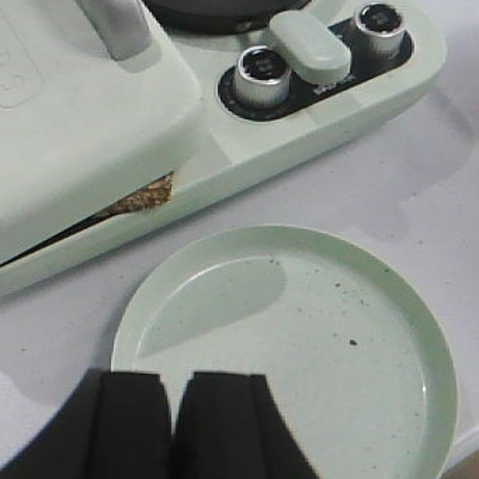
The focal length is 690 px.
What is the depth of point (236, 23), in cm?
43.8
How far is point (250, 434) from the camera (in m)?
0.10
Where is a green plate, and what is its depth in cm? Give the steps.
Position in the image: (290, 304)
Opposite edges: (167, 261), (448, 449)
Size in pixels = sqrt((448 - 167)**2 + (449 - 261)**2) = 338 px
True size ~ 18.1 cm
Distance from the camera = focal length * true size / size in pixels = 690 * 18.1 / 338 = 36.9 cm
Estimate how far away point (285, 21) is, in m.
0.40
